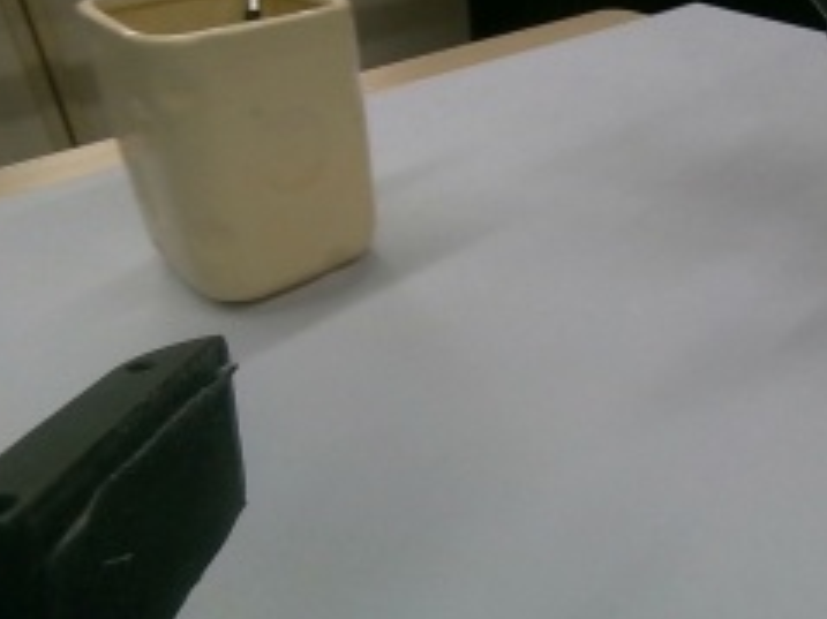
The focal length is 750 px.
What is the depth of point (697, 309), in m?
0.304
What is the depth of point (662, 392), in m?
0.264
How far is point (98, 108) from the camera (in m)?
1.400
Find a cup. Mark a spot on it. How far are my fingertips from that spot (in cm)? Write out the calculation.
Where the fingertips would meet: pixel (577, 364), depth ≈ 11.4 cm
Cup: pixel (230, 91), depth ≈ 25.4 cm
Forward = object depth - fingertip depth = 25.4 - 11.4 = 14.0 cm
Right of the fingertips ≈ -10.6 cm
Down from the fingertips ≈ -8.3 cm
Straight-line distance = √(forward² + right² + down²) = √(14.0² + (-10.6)² + (-8.3)²) = 19.4 cm
